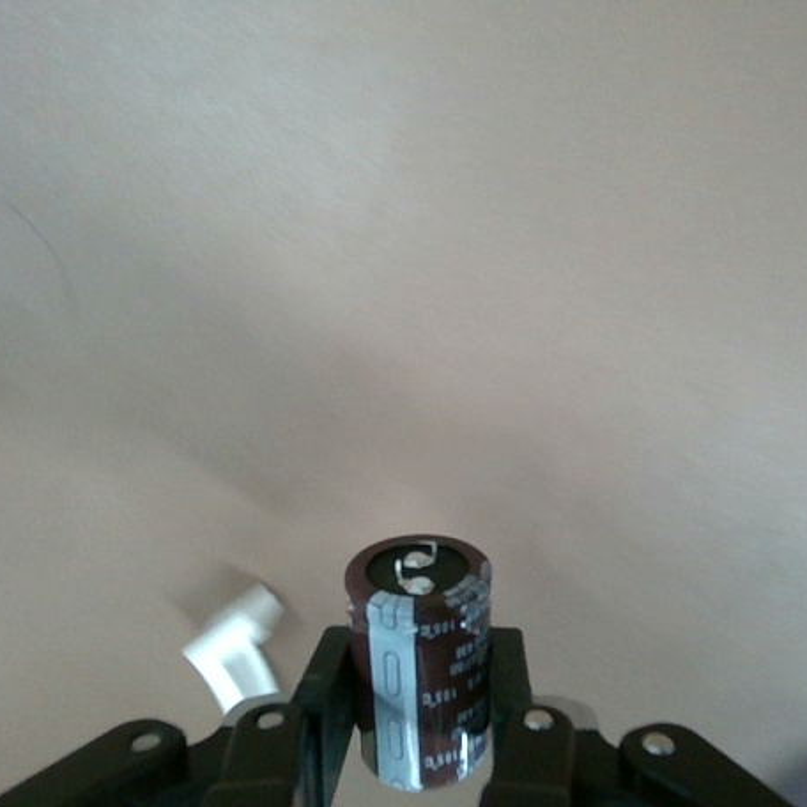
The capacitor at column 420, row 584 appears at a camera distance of 5.2 in.
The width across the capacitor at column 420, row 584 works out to 1.0 in.
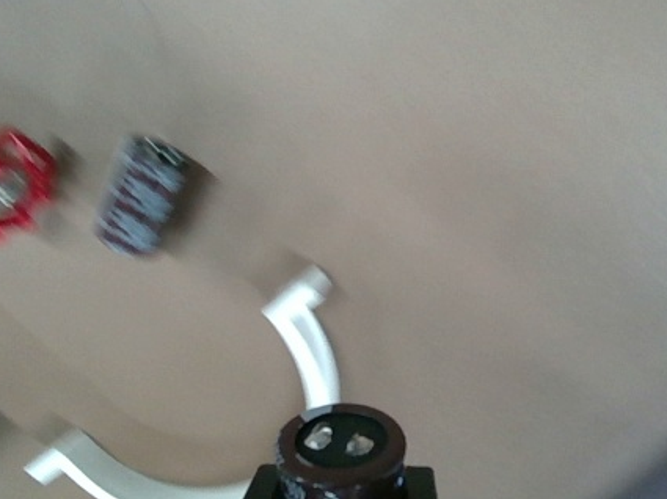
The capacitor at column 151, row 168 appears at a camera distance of 10.0 in.
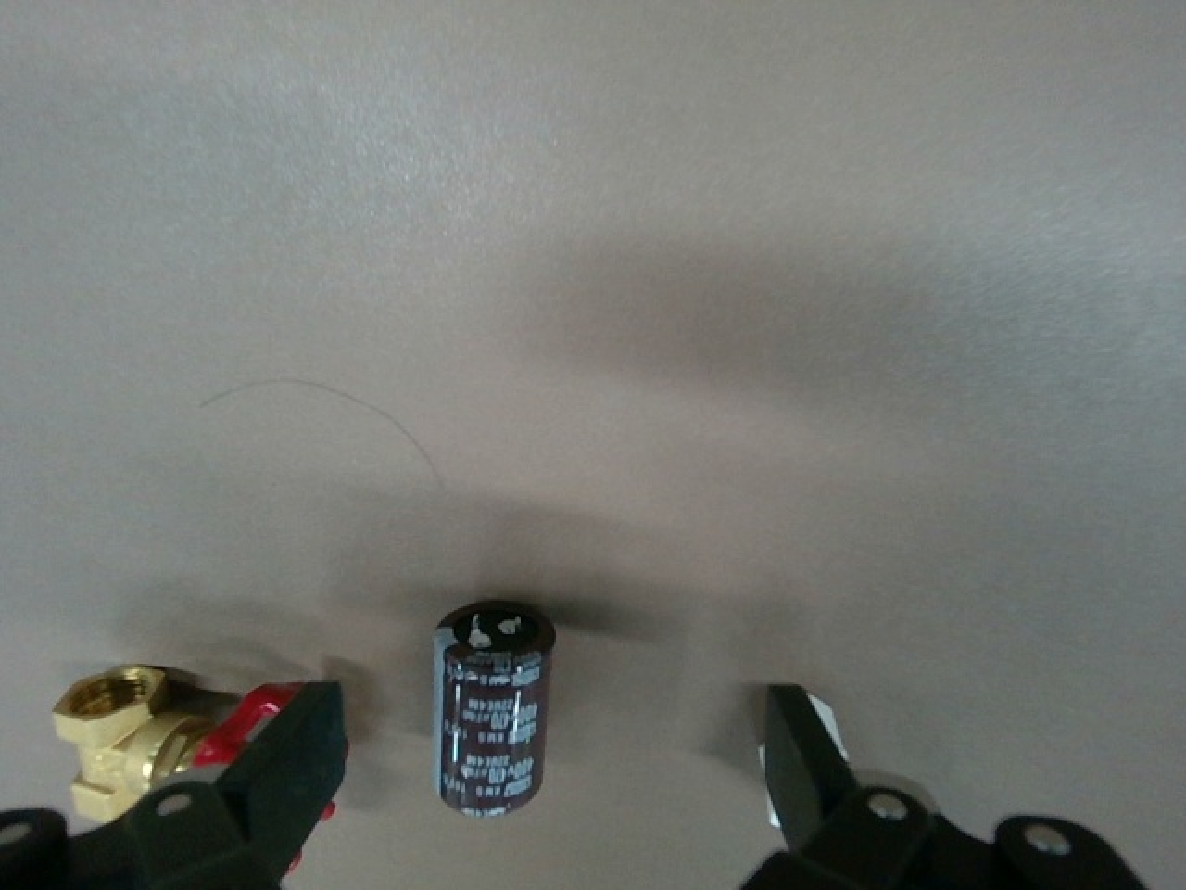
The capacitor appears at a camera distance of 6.8 in.
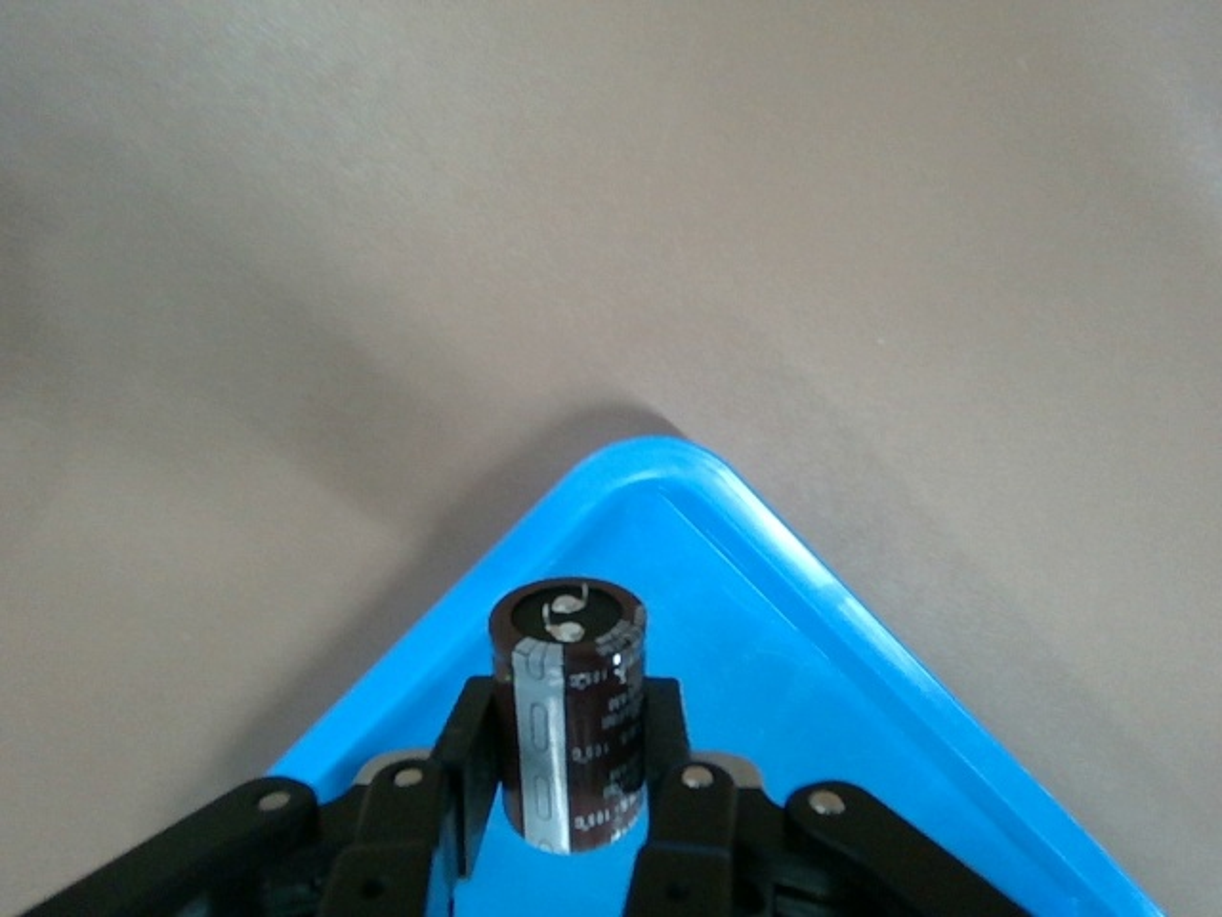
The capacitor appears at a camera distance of 5.2 in.
